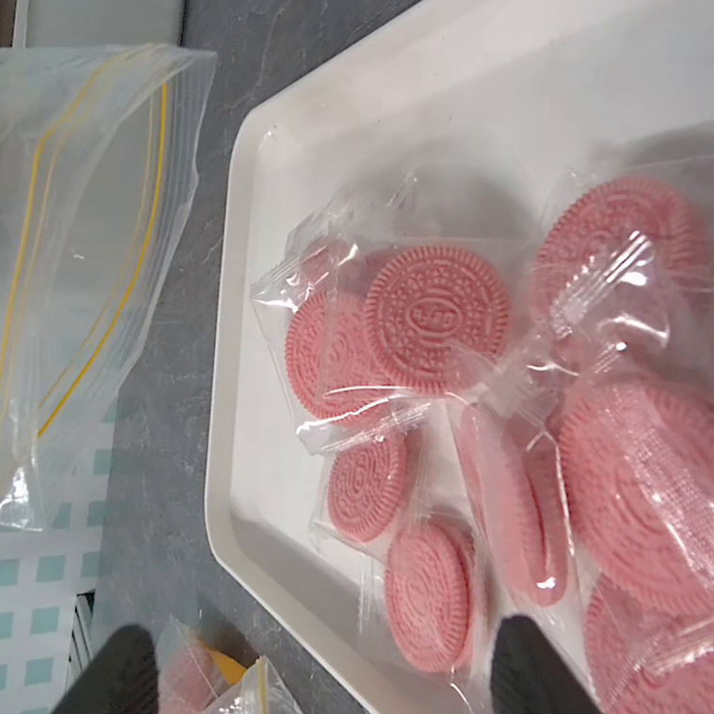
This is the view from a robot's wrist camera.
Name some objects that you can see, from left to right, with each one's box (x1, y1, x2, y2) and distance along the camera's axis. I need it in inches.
- pink round cookie: [284, 288, 376, 419], 8.7 in
- pink round cookie: [326, 433, 415, 544], 9.3 in
- pink round cookie: [363, 245, 511, 394], 7.6 in
- pink round cookie: [384, 521, 476, 674], 8.4 in
- pink round cookie: [453, 405, 569, 607], 5.8 in
- pink round cookie: [529, 176, 710, 323], 5.9 in

